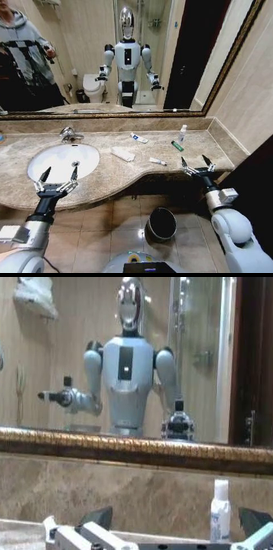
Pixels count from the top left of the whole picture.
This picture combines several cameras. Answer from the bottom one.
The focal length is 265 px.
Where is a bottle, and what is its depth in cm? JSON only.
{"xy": [220, 508], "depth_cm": 50.5}
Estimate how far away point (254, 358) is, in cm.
126.3
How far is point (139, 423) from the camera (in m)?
1.24
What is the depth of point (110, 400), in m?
1.21
